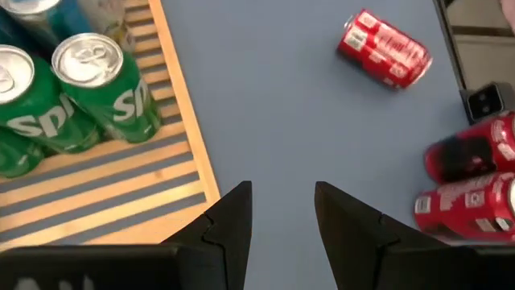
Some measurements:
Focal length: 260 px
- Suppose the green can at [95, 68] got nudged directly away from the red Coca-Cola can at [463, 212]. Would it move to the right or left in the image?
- Left
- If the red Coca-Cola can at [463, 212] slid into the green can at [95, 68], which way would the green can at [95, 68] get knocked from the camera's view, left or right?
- Left
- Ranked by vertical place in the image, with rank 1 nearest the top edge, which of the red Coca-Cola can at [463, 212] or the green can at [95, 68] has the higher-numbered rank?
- The red Coca-Cola can
